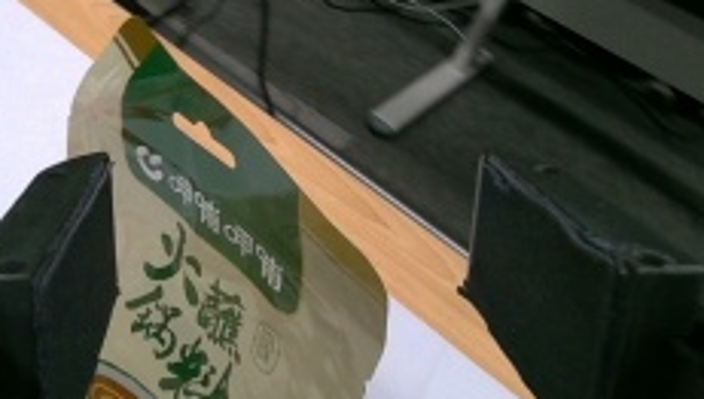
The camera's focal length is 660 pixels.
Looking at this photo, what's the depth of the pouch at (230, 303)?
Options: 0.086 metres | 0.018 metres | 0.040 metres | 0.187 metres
0.187 metres
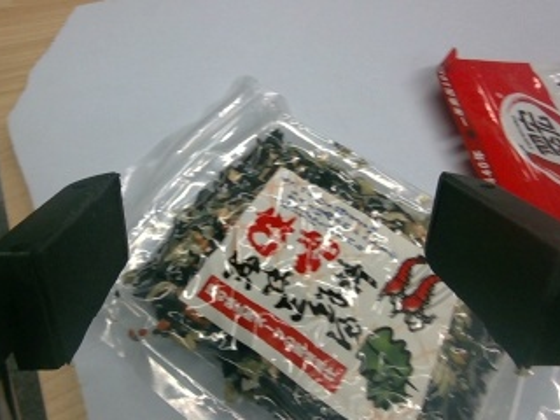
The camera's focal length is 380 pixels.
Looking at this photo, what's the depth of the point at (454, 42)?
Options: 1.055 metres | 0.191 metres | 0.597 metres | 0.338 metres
0.338 metres
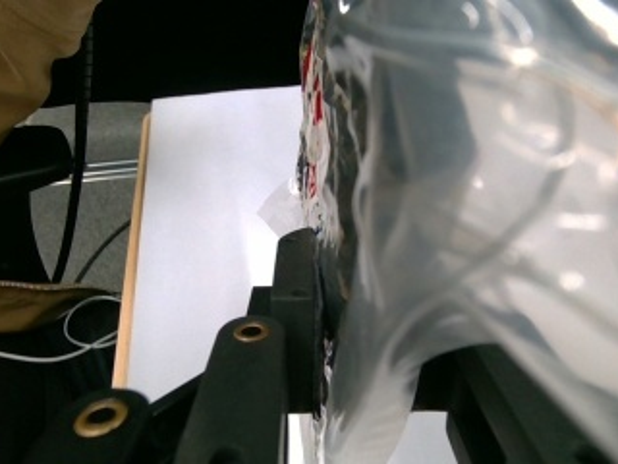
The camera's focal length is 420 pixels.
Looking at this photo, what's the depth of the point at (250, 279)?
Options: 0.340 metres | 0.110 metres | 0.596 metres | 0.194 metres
0.340 metres
